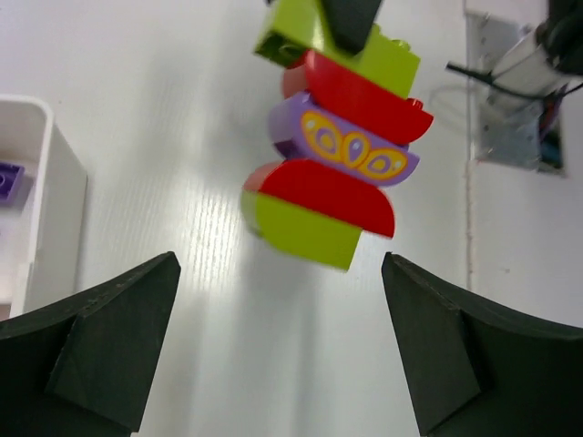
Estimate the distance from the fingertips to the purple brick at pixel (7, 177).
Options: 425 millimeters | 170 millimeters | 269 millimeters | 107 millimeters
269 millimeters
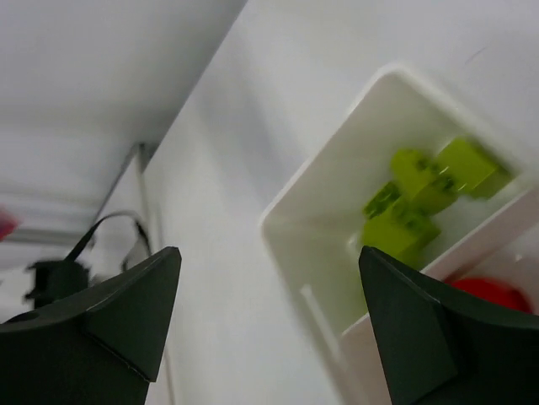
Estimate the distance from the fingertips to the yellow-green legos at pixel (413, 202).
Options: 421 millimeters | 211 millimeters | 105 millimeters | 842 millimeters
105 millimeters
